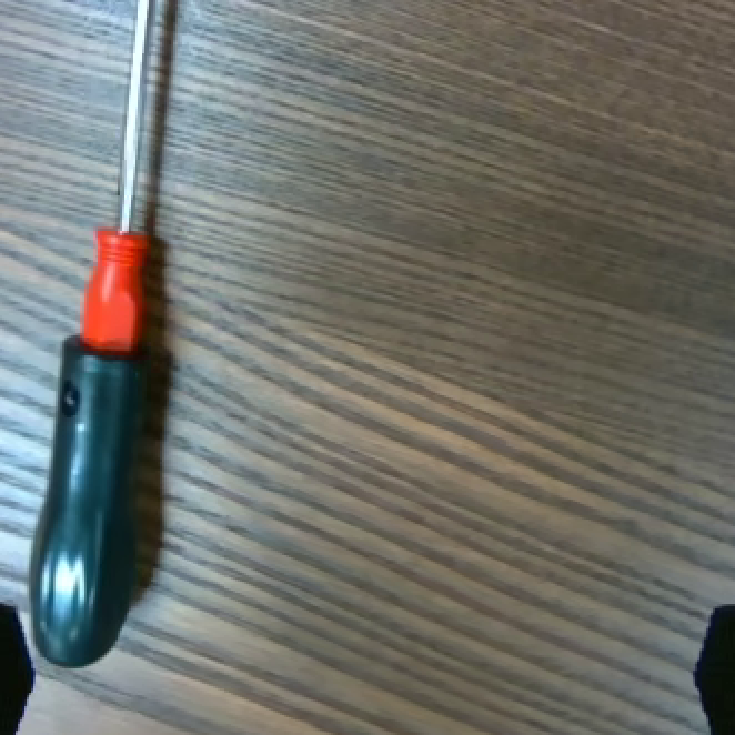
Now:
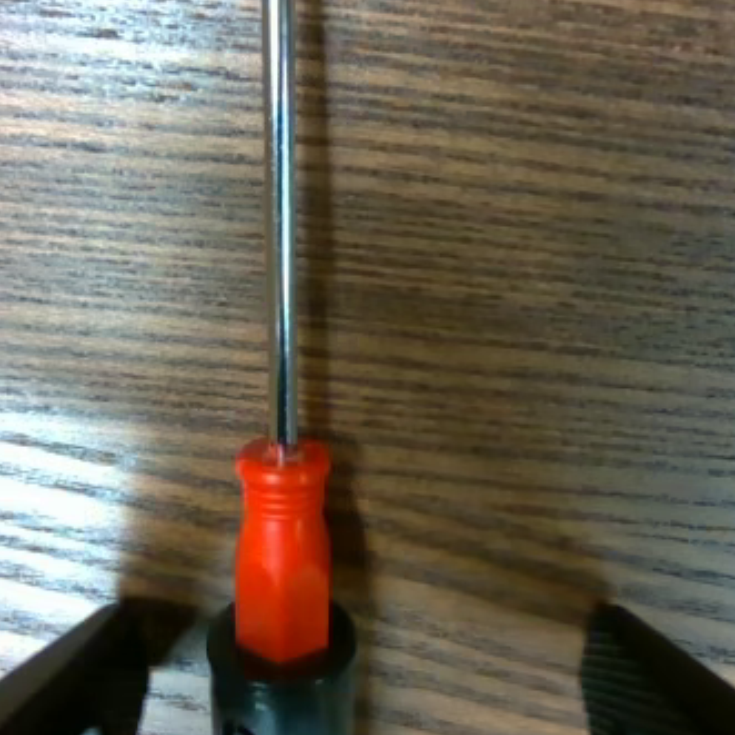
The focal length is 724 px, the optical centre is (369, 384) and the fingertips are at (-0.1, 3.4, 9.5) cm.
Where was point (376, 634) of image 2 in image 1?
[174, 381]
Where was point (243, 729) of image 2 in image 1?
[72, 387]
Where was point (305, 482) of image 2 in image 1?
[131, 246]
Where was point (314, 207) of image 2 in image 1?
[158, 106]
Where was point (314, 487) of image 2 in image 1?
[137, 251]
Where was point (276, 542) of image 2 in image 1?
[109, 277]
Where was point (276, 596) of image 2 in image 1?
[104, 307]
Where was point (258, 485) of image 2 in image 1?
[105, 243]
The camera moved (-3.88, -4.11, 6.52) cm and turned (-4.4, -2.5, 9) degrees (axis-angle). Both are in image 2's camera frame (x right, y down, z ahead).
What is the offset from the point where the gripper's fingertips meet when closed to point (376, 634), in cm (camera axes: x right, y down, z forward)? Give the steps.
Match in image 1: (174, 381)
Lens distortion: small
Without the rotation = (174, 381) rotated by (4.4, 2.5, -9) degrees = (205, 354)
Parallax in y = 354 - 634 = -280 px
Pixels from centre = 354 - 384 = -30 px
Depth = (focal length * move down - pixels from centre * move ahead) / parallax = (724 * (-4.11) - (-30) * 6.52) / (-280) = (-2975.64 - (-195.6)) / (-280) = -2780.04 / (-280) = 9.9 cm
Right of the camera = (x - centre x) * depth / focal length = (376 - 369) * 9.9 / 724 = 0.1 cm
Down from the camera = (y - centre y) * depth / focal length = (634 - 384) * 9.9 / 724 = 3.4 cm
Offset = (right, down, depth) - fingertips = (0.1, 3.4, 9.9) - (-0.1, 3.4, 9.5) = (0.2, 0.0, 0.4) cm
Between the fingers? yes
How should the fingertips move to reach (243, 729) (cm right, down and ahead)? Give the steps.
Match in image 1: (72, 387)
Lens distortion: small
Without the rotation = (72, 387) rotated by (4.4, 2.5, -9) degrees = (108, 375)
Parallax in y = 375 - 729 = -354 px
Pixels from centre = 375 - 384 = -9 px
Depth = (focal length * move down - pixels from centre * move ahead) / parallax = (724 * (-4.11) - (-9) * 6.52) / (-354) = (-2975.64 - (-58.68)) / (-354) = -2916.96 / (-354) = 8.2 cm
Right of the camera = (x - centre x) * depth / focal length = (243 - 369) * 8.2 / 724 = -1.4 cm
Down from the camera = (y - centre y) * depth / focal length = (729 - 384) * 8.2 / 724 = 3.9 cm
Offset = (right, down, depth) - fingertips = (-1.4, 3.9, 8.2) - (-0.1, 3.4, 9.5) = (-1.3, 0.5, -1.3) cm
Between the fingers? yes
